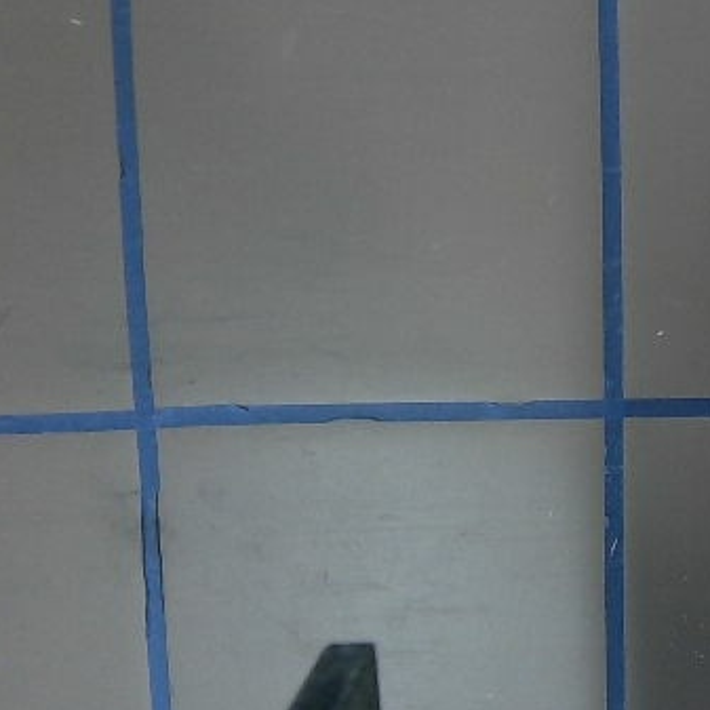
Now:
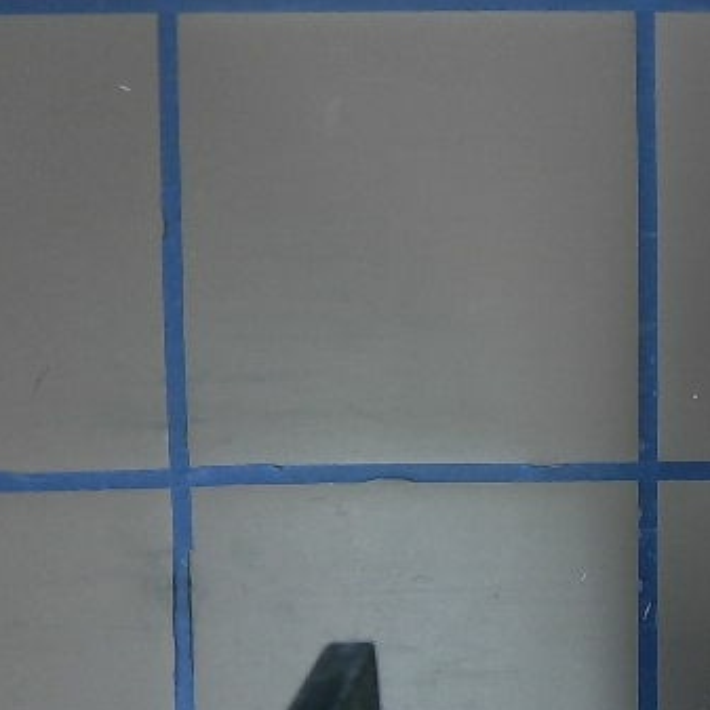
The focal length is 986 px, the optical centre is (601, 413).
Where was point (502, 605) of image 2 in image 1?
[469, 543]
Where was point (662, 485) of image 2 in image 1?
[627, 422]
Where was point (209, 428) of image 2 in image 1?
[173, 369]
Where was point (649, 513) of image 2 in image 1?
[615, 450]
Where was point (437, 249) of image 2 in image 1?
[397, 186]
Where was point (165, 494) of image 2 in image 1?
[130, 435]
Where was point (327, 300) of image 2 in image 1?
[288, 238]
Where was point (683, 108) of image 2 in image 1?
[645, 39]
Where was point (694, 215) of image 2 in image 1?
[657, 150]
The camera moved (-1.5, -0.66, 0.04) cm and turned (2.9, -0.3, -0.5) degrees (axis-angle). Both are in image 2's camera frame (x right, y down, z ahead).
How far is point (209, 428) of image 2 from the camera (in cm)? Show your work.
Same point in image 1: (173, 369)
Lens distortion: small
Corrected for the turn = (173, 369) rotated by (-2.9, 0.3, 0.5) degrees = (180, 415)
Disparity in x = 180 - 209 = -29 px
Pixels from centre = 180 - 601 = -421 px
Depth = (focal length × move right - pixels from centre × move ahead) / disparity = (986 × (-1.5) - (-421) × 0.04) / (-29) = (-1479 - (-16.84)) / (-29) = -1462.16 / (-29) = 50.4 cm
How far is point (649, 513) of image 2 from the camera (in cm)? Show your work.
Same point in image 1: (615, 450)
Lens distortion: small
Corrected for the turn = (615, 450) rotated by (-2.9, 0.3, 0.5) degrees = (620, 500)
Disparity in x = 620 - 649 = -29 px
Pixels from centre = 620 - 601 = 19 px
Depth = (focal length × move right - pixels from centre × move ahead) / disparity = (986 × (-1.5) - 19 × 0.04) / (-29) = (-1479 - 0.76) / (-29) = -1479.76 / (-29) = 51.0 cm
